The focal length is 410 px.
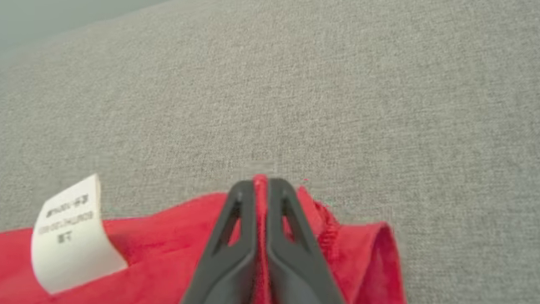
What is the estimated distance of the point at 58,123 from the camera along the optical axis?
11.67 inches

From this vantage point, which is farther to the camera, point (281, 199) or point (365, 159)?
point (365, 159)

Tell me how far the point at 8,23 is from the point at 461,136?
98.8 cm

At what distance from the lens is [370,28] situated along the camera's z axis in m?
0.253

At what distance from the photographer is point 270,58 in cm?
26.2

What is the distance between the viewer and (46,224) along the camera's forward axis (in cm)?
12.0

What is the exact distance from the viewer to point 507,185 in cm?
16.2

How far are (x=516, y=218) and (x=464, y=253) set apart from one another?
0.023 m

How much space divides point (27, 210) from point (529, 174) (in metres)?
0.261

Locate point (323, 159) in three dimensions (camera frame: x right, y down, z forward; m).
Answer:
(0.025, 0.004, 0.196)

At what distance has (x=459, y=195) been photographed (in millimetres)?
165

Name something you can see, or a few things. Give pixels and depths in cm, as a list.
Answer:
- white care label (73, 233): 11.6 cm

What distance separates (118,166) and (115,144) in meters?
0.021

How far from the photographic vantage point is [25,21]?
857mm

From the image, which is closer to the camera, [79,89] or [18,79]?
[79,89]

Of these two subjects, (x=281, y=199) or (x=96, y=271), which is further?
(x=96, y=271)

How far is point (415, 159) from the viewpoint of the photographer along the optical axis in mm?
181

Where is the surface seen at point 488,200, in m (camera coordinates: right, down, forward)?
(0.083, 0.018, 0.161)
